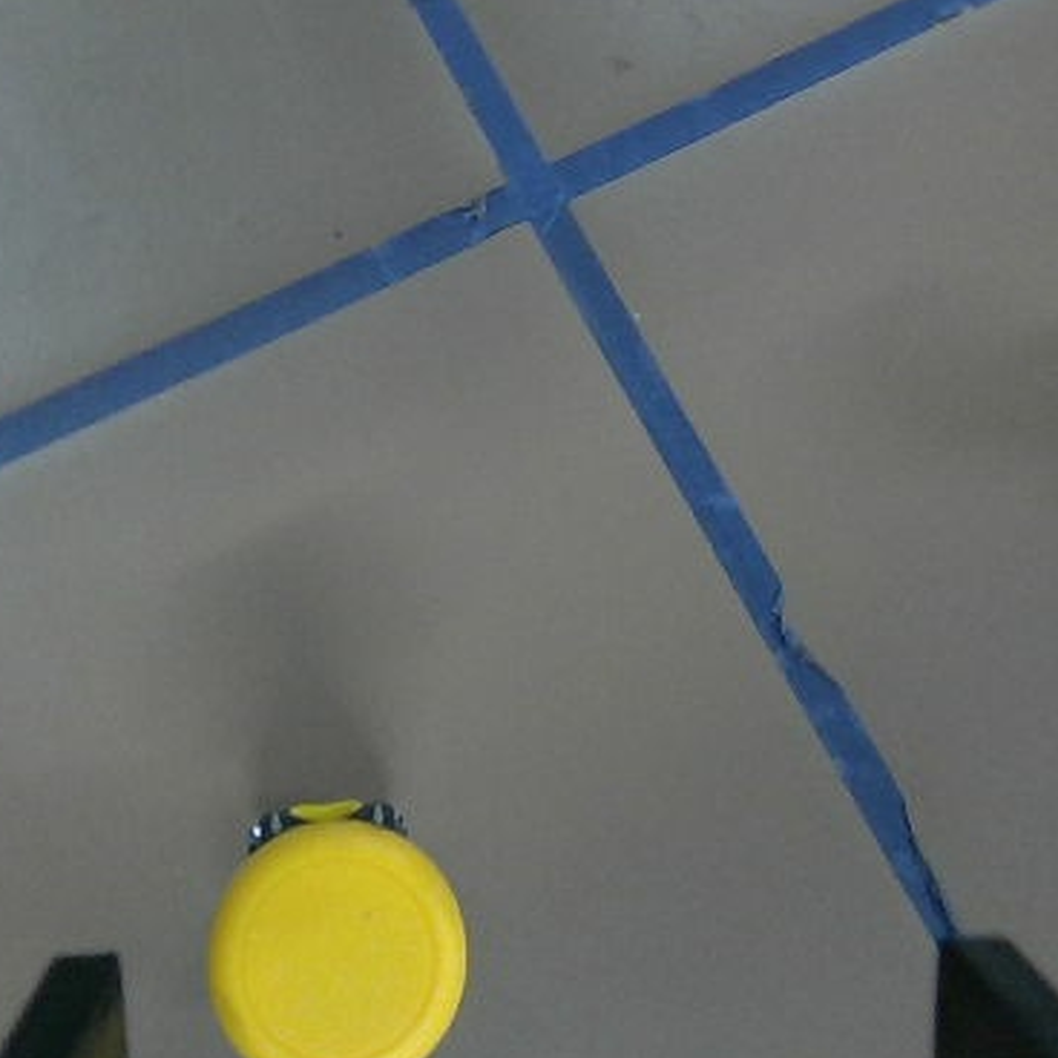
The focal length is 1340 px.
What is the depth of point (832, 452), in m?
0.30
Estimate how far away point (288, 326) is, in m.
0.30
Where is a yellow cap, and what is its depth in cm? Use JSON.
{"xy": [337, 930], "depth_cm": 19.9}
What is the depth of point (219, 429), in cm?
29.1
